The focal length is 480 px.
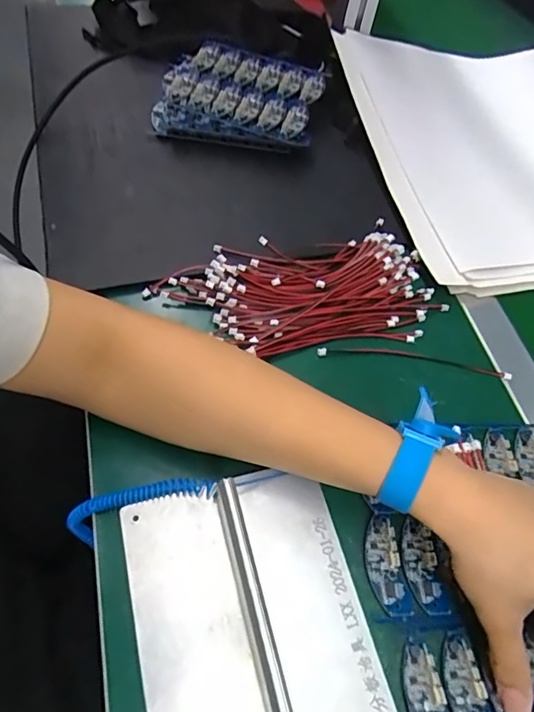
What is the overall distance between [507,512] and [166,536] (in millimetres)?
214

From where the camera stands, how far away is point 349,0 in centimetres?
73.8

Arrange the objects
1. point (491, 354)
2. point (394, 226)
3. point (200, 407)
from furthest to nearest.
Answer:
point (394, 226)
point (491, 354)
point (200, 407)

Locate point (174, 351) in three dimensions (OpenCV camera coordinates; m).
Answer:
(-0.062, -0.003, 0.327)

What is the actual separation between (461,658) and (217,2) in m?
0.736

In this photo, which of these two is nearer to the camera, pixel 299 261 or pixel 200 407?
pixel 200 407

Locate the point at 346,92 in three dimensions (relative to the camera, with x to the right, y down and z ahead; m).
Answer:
(0.097, -0.320, 0.582)

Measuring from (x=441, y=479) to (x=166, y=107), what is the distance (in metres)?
0.492

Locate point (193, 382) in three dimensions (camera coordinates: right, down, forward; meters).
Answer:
(-0.049, 0.018, 0.325)

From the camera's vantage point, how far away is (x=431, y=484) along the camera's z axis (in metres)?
0.276

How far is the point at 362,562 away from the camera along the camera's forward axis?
341 mm

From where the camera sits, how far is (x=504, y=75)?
2.400ft

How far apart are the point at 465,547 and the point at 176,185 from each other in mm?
433

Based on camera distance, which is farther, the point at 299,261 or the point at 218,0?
the point at 218,0

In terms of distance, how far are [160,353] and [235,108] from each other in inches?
13.72

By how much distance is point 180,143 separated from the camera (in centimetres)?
54.3

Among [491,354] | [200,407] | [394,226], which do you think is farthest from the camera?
[394,226]

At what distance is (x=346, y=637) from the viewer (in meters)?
0.309

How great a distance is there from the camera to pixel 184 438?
0.340m

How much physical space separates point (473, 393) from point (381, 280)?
0.131 m

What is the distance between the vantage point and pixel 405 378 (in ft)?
1.403

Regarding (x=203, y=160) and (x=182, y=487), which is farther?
(x=203, y=160)

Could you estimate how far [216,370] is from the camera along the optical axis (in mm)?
320
